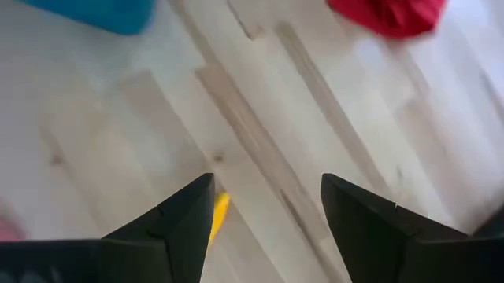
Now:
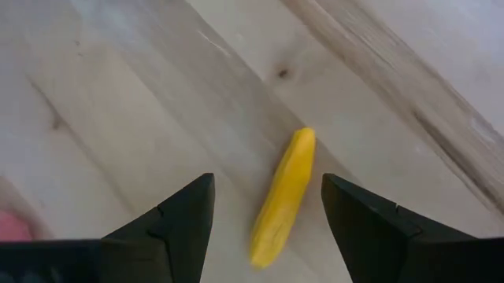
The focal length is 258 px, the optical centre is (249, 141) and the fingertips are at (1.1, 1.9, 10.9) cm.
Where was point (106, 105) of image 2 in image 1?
[100, 156]
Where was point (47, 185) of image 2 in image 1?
[38, 204]
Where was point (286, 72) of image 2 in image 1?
[221, 159]
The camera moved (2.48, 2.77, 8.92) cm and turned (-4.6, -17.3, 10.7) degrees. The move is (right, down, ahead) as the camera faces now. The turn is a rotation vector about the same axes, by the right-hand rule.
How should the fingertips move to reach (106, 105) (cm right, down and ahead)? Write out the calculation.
In image 1: (100, 156)
Lens distortion: small
With the camera's turn undone = (100, 156) rotated by (4.6, 17.3, -10.7) degrees = (194, 152)
Parallax in x = 194 - 106 = 88 px
Pixels from centre = 194 - 249 = -55 px
Depth = (focal length · move right - pixels from centre · move ahead) / parallax = (258 · 2.48 - (-55) · 8.92) / 88 = (639.84 - (-490.6)) / 88 = 1130.44 / 88 = 12.8 cm
Right of the camera = (x - centre x) · depth / focal length = (106 - 249) · 12.8 / 258 = -7.1 cm
Down from the camera = (y - centre y) · depth / focal length = (105 - 141) · 12.8 / 258 = -1.8 cm
Offset = (right, down, depth) - fingertips = (-7.1, -1.8, 12.8) - (1.1, 1.9, 10.9) = (-8.2, -3.7, 1.9) cm
Between the fingers? no
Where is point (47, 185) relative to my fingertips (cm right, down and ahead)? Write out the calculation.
In image 1: (38, 204)
Lens distortion: small
With the camera's turn undone = (38, 204) rotated by (4.6, 17.3, -10.7) degrees = (157, 199)
Parallax in x = 157 - 47 = 110 px
Pixels from centre = 157 - 249 = -92 px
Depth = (focal length · move right - pixels from centre · move ahead) / parallax = (258 · 2.48 - (-92) · 8.92) / 110 = (639.84 - (-820.64)) / 110 = 1460.48 / 110 = 13.3 cm
Right of the camera ≈ -10.6 cm
Down from the camera ≈ 2.3 cm
Offset = (right, down, depth) - fingertips = (-10.6, 2.3, 13.3) - (1.1, 1.9, 10.9) = (-11.7, 0.4, 2.4) cm
Between the fingers? no
